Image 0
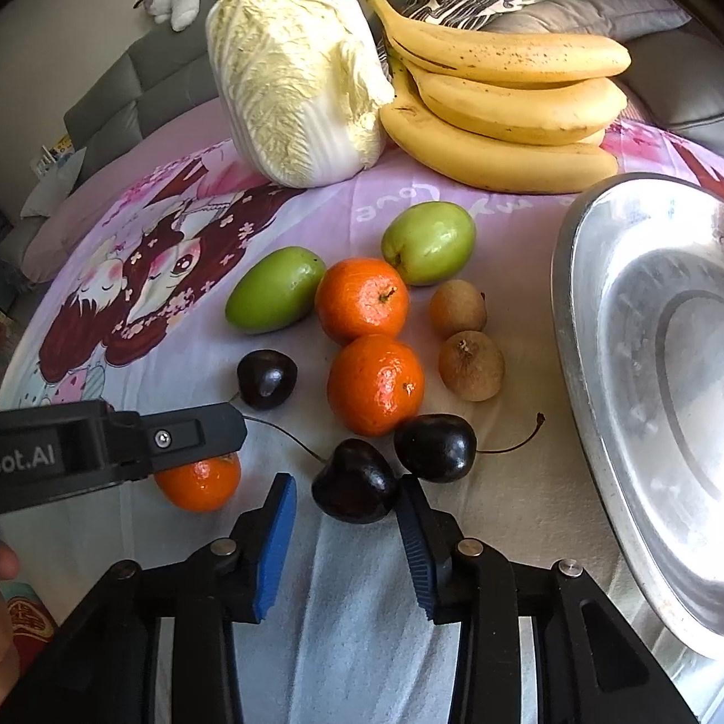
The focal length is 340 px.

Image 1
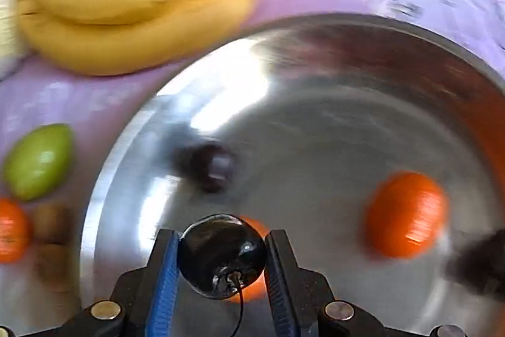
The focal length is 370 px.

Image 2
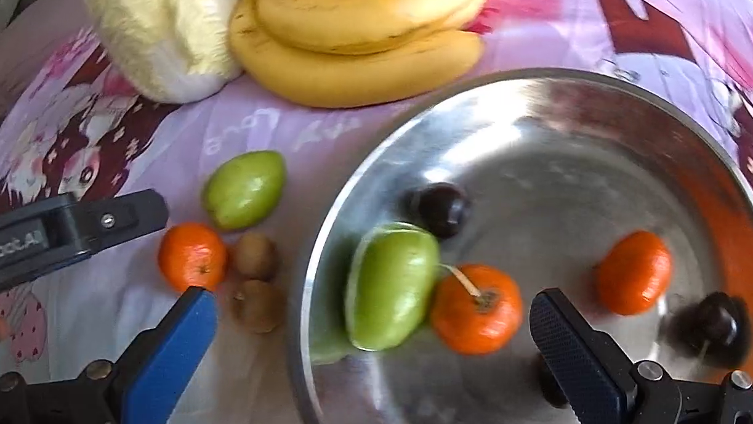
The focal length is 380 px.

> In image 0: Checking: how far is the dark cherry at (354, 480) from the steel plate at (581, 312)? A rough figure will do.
Straight line: 0.10 m.
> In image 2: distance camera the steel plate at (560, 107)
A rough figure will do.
Roughly 0.18 m.
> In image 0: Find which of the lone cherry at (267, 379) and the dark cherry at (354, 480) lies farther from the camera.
It's the lone cherry.
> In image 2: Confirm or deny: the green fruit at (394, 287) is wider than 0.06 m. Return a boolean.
False
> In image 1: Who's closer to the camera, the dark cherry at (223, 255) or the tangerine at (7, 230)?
That would be the dark cherry.
